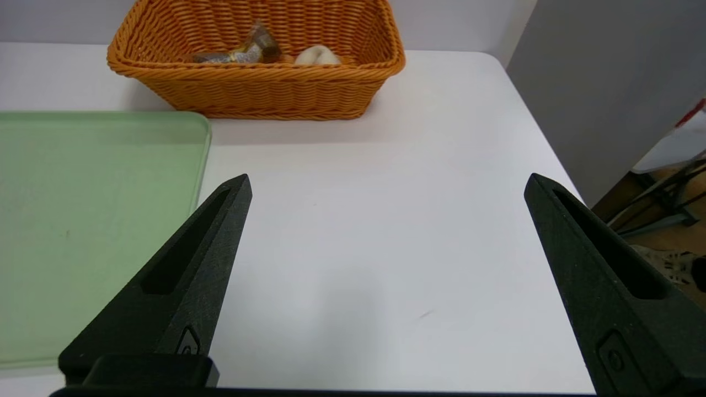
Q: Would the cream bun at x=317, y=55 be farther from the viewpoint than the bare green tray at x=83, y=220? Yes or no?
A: yes
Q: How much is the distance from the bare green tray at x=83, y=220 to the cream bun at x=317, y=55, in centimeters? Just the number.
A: 30.4
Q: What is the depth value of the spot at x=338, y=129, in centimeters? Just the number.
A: 43.1
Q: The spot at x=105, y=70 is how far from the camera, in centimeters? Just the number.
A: 46.7
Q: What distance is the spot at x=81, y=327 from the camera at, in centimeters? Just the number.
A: 26.8
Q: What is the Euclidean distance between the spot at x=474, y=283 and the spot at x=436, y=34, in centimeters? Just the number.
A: 39.3
